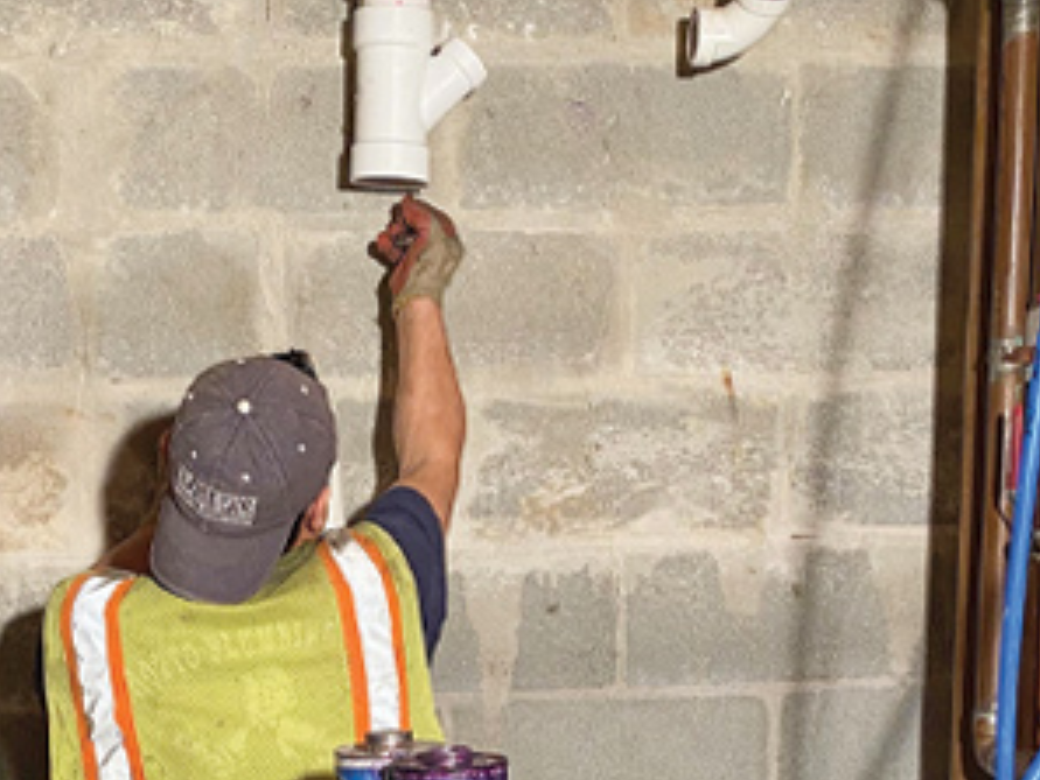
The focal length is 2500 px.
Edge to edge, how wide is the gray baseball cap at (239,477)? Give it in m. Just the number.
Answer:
0.16
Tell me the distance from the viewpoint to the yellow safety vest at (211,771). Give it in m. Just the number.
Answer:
2.63
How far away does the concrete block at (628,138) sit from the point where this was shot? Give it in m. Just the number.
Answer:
2.96
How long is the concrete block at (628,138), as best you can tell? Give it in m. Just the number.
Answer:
0.38
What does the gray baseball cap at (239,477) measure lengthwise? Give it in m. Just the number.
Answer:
0.27
